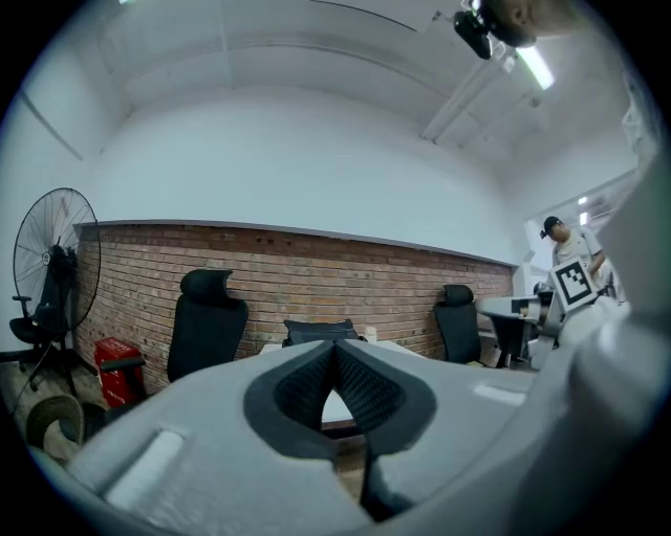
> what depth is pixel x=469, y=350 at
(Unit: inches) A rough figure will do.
approx. 37 inches
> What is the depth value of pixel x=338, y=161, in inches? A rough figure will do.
approx. 39 inches
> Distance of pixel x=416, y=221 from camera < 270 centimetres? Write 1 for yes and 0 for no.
1
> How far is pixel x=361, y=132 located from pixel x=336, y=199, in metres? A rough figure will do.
approx. 0.77 metres
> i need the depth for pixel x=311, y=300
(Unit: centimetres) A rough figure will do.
approx. 95 centimetres
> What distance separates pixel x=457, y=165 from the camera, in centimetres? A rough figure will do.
approx. 141 centimetres
